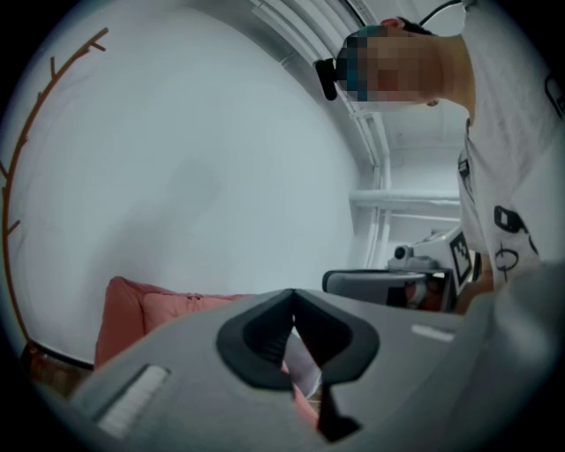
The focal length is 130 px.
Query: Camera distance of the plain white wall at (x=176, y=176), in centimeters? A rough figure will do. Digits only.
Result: 51
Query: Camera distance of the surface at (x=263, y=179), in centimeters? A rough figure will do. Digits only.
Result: 87
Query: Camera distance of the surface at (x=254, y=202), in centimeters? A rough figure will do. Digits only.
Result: 84
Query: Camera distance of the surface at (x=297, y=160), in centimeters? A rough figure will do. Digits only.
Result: 108
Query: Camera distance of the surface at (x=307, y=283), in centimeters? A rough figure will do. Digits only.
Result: 136
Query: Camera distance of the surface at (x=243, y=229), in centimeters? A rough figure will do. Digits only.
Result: 80
